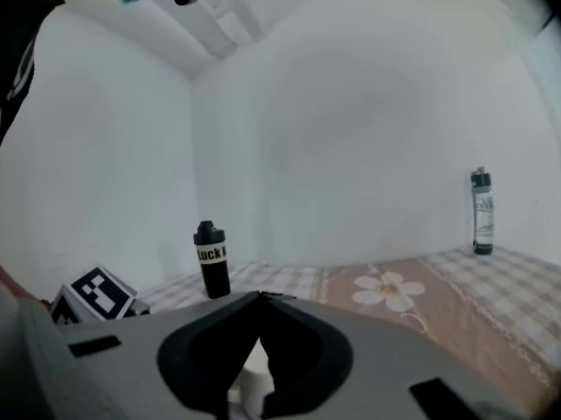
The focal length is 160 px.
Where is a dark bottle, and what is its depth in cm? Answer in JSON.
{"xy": [209, 240], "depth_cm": 40.4}
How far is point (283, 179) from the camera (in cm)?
59.0
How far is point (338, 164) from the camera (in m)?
0.501
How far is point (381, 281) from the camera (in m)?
0.338
